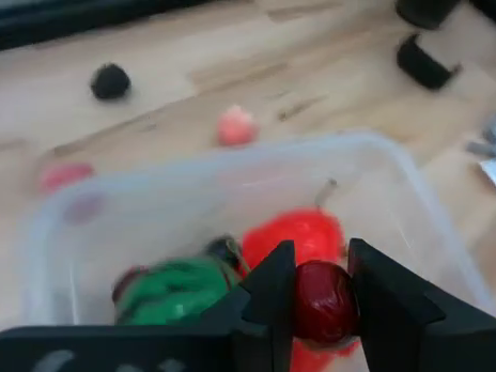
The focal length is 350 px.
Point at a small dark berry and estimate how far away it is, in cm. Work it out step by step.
Position in the image: (110, 83)
Edge pixels: (96, 97), (122, 70)
Apparent span = sqrt((122 - 96)**2 + (97 - 70)**2) = 37 px
True span ~ 2.7 cm
Distance = focal length * true span / apparent span = 350 * 2.7 / 37 = 25.5 cm
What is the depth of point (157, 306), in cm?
14.3
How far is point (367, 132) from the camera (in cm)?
30.2
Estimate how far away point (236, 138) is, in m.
0.244
